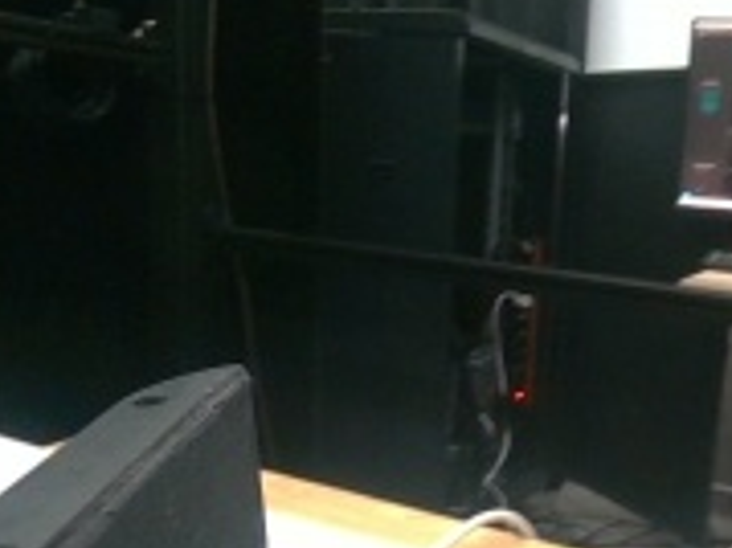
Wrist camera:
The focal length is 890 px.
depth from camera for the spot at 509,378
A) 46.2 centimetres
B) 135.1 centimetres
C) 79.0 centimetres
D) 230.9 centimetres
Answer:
D) 230.9 centimetres
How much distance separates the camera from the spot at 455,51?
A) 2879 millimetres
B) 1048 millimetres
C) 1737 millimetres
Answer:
C) 1737 millimetres
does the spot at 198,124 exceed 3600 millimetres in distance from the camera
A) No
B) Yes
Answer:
A) No
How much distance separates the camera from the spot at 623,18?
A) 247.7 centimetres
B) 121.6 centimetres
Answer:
A) 247.7 centimetres
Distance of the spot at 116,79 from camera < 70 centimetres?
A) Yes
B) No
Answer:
B) No
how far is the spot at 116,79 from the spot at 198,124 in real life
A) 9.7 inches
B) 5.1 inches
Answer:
B) 5.1 inches
